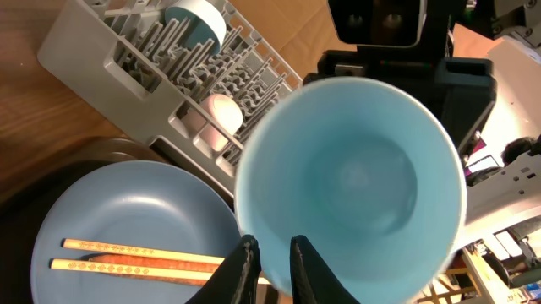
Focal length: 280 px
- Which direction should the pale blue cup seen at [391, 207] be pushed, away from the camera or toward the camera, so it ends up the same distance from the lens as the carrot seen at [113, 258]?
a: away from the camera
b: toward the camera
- a
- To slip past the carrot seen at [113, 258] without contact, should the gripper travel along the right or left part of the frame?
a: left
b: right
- b
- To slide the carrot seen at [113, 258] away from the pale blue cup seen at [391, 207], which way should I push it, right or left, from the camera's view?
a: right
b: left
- b
